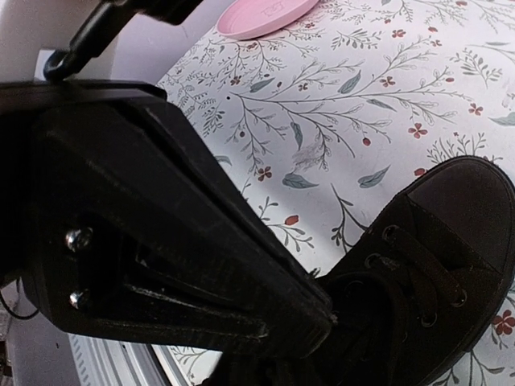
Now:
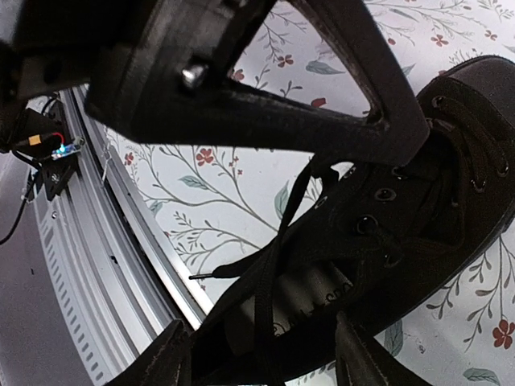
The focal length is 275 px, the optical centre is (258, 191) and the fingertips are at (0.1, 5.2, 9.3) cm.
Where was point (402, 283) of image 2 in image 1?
out of view
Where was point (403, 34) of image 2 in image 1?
[379, 130]
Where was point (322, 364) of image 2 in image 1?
out of view
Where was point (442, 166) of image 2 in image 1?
[376, 312]
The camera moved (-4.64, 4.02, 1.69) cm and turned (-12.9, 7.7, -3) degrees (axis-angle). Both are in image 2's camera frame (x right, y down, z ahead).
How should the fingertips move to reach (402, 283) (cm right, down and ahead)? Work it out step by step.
In image 1: out of view, so can't triangulate
Depth by eye ≈ 10.6 cm
Right of the camera ≈ 6.4 cm
Down from the camera ≈ 4.1 cm
Offset = (right, down, depth) − fingertips = (6.4, 4.1, 10.6) − (0.1, 5.2, 9.3) = (6.3, -1.1, 1.3) cm
Between the fingers? no
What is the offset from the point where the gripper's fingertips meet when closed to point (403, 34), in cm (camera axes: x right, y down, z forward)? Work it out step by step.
In image 1: (379, 130)
Lens distortion: too large to triangulate
Depth by eye ≈ 17.8 cm
Right of the camera ≈ 11.9 cm
Down from the camera ≈ -12.9 cm
Offset = (right, down, depth) − fingertips = (11.9, -12.9, 17.8) − (0.1, 5.2, 9.3) = (11.8, -18.1, 8.5) cm
Between the fingers? no
